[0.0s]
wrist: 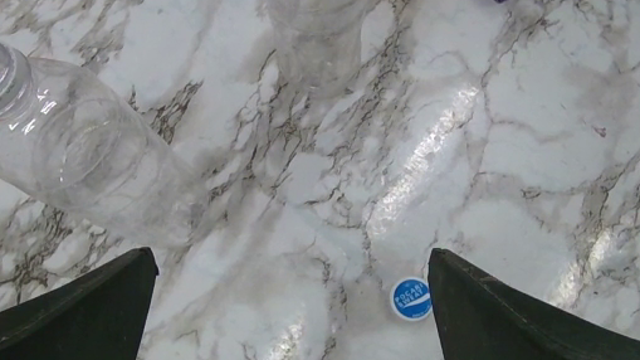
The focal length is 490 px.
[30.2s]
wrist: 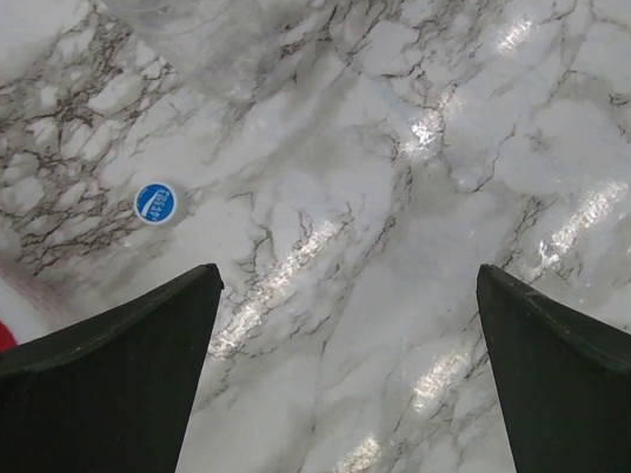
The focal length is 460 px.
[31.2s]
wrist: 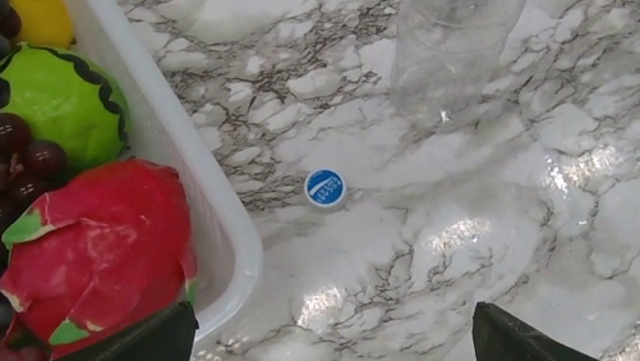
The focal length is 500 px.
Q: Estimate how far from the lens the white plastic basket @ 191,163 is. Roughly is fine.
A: roughly 25 centimetres
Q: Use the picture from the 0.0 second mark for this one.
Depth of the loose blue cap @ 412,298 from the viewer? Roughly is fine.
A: roughly 32 centimetres
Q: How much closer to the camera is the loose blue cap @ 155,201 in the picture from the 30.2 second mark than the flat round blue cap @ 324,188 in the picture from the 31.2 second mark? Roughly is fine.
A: 5 centimetres
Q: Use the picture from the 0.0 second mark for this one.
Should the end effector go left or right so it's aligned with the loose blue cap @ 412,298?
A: right
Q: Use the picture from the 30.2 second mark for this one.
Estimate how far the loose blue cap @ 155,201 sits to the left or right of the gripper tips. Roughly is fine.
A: left: 13 centimetres
